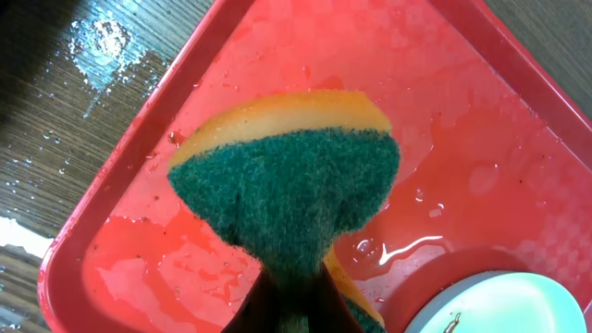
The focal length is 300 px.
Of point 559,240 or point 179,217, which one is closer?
point 179,217

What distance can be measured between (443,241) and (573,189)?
128 mm

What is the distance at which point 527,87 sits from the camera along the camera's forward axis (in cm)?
21.4

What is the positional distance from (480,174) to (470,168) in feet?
0.035

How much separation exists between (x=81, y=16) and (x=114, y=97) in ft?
0.139

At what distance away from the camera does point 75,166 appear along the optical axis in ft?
0.528

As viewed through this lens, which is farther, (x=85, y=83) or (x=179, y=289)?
(x=179, y=289)

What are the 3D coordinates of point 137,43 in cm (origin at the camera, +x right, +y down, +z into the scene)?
(-8.6, -6.6, 16.0)

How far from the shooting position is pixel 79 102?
0.516 feet

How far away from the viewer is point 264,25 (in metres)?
0.172

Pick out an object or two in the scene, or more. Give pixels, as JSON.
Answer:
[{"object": "sponge", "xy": [288, 193]}]

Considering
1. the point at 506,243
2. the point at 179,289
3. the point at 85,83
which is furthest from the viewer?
the point at 506,243

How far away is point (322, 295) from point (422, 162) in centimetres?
16.6

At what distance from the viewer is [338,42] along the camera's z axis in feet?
0.602

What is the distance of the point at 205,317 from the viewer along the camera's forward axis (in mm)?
188

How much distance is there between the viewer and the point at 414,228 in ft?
0.708

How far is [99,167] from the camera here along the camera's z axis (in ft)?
0.538

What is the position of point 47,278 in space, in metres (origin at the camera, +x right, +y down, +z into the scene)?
(-0.127, 0.057, 0.151)
